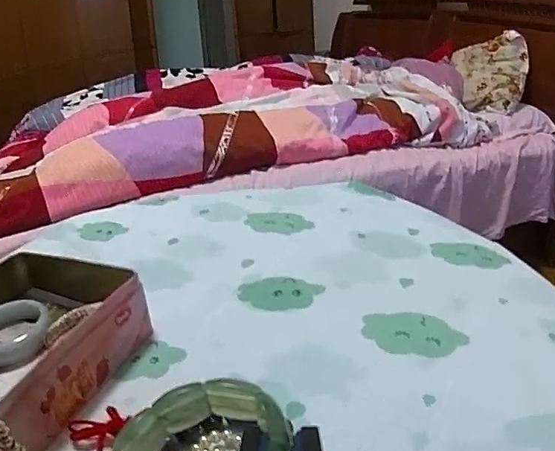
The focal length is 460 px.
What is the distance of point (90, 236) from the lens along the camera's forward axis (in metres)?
0.46

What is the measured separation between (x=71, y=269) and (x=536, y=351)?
34.5 centimetres

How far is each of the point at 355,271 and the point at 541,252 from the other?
1.48m

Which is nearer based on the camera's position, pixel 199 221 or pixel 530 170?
pixel 199 221

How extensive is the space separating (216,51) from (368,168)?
2942mm

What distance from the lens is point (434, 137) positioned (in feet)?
4.26

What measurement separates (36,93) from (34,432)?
130.80 inches

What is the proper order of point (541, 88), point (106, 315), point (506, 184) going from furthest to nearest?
point (541, 88) → point (506, 184) → point (106, 315)

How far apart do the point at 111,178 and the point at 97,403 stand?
0.80 metres

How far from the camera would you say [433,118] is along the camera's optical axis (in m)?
1.30

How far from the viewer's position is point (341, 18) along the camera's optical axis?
2.87 meters

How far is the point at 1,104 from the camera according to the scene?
2.81 metres

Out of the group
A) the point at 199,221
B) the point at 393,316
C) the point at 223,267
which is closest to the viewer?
the point at 393,316

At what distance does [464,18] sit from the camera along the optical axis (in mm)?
1897

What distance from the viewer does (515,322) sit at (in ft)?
0.92

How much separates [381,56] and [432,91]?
3.369 feet

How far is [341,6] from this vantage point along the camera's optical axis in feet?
10.26

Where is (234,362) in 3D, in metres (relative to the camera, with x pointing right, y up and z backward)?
(-0.027, -0.086, -0.278)

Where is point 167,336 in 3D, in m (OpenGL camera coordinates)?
(-0.078, -0.077, -0.308)

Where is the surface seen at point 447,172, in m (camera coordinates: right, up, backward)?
(0.469, 0.164, -1.215)

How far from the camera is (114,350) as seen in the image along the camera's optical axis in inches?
10.84

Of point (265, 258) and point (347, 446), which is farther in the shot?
point (265, 258)

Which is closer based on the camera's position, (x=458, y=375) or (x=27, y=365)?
(x=458, y=375)
